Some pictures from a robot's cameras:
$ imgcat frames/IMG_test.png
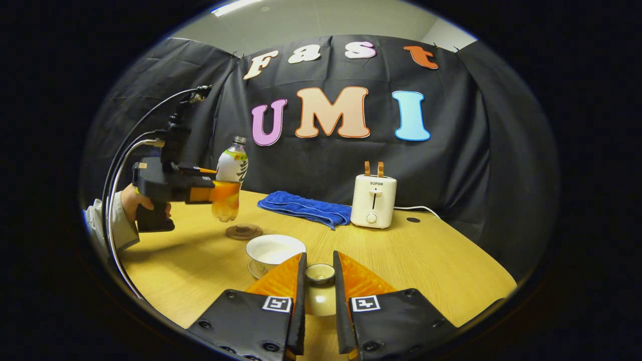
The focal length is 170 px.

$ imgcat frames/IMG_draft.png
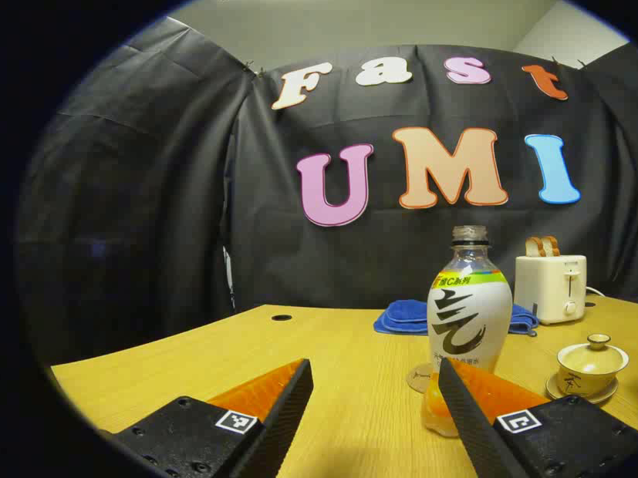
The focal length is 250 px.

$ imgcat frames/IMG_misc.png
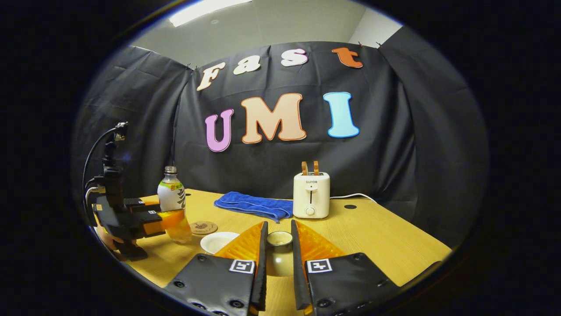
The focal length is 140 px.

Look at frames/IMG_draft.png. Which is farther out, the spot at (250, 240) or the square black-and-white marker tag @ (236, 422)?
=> the spot at (250, 240)
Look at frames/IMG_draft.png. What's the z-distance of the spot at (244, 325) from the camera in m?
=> roughly 0.539 m
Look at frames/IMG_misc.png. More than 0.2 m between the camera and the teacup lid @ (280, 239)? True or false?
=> false
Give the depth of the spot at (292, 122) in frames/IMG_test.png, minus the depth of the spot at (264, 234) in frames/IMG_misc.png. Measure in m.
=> 0.762 m
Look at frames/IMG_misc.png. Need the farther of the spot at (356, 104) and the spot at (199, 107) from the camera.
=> the spot at (199, 107)
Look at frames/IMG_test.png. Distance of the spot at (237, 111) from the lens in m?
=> roughly 1.012 m
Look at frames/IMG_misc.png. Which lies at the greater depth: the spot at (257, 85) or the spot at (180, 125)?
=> the spot at (180, 125)
